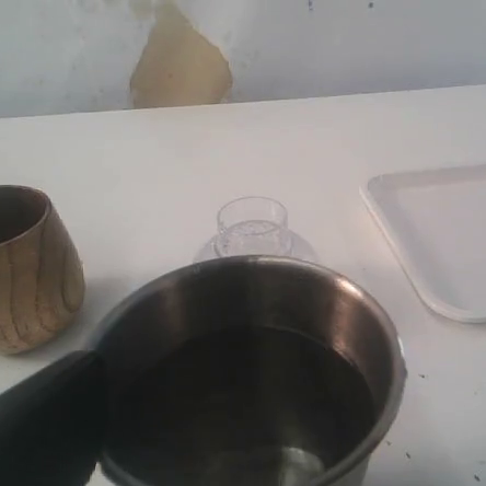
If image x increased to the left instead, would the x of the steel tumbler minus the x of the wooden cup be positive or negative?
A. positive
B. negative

B. negative

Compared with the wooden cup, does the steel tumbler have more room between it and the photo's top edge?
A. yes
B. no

A. yes

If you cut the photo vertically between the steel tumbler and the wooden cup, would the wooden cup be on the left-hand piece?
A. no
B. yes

B. yes

